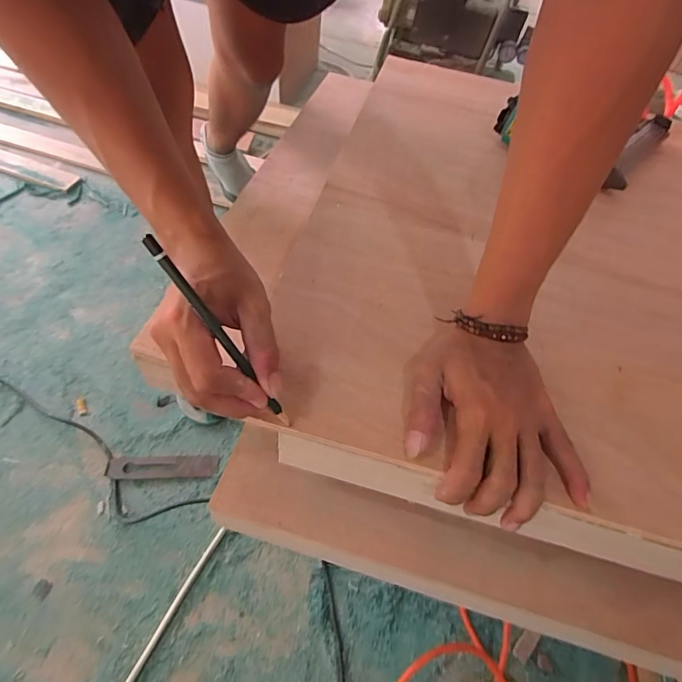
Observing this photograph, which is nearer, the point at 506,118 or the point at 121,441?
the point at 506,118

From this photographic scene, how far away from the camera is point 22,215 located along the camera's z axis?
3.711 feet

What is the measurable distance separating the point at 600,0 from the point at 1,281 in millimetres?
1172

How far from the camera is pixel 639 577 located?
449mm

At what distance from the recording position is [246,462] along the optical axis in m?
0.463

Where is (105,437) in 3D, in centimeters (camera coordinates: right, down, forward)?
(-41.7, 17.1, 79.5)

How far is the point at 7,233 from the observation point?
1097mm

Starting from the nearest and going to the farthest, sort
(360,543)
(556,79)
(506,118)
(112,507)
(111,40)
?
(556,79)
(111,40)
(360,543)
(506,118)
(112,507)

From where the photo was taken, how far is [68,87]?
296 mm

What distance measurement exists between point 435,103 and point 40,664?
3.198 feet

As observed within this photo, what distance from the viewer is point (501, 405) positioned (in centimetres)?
31.8

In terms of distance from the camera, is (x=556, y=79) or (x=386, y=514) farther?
(x=386, y=514)

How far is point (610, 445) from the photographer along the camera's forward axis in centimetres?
35.0

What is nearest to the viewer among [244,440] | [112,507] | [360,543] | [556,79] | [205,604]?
[556,79]

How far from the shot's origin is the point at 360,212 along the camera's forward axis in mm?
496

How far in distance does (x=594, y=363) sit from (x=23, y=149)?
1.548 m

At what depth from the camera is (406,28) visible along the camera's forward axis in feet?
4.659

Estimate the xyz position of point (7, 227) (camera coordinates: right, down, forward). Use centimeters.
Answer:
(-82.3, -28.1, 110.7)

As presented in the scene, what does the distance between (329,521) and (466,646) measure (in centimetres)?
38.1

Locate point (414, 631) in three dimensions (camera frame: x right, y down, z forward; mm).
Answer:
(107, 422, 653)

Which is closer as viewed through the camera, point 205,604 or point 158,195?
point 158,195

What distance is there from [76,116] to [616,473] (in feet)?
1.504

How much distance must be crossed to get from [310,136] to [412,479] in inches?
22.68
